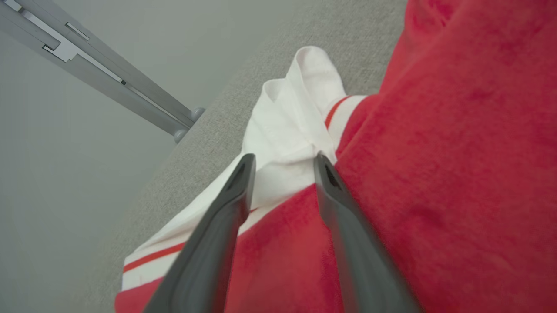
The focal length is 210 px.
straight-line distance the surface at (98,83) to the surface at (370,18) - 18.3 in
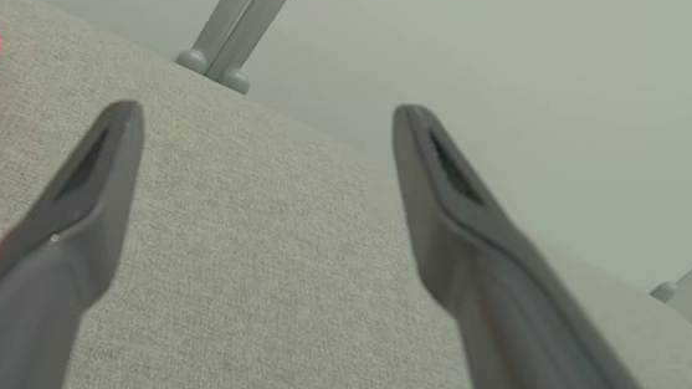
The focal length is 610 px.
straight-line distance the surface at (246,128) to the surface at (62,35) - 5.7 in
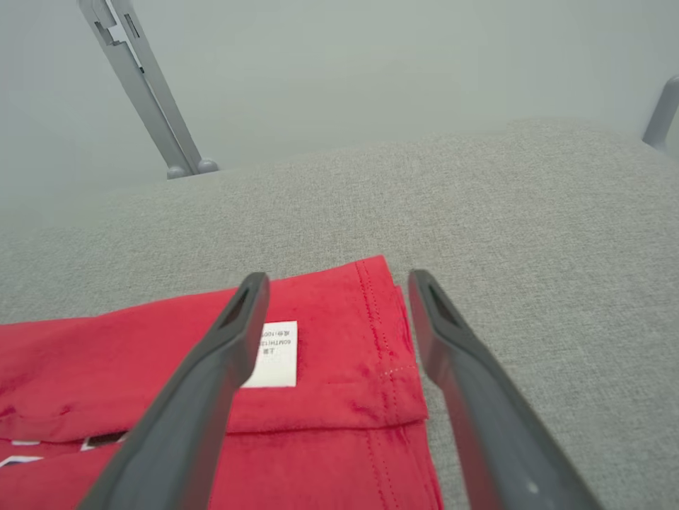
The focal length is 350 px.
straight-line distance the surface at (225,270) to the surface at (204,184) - 6.2 in
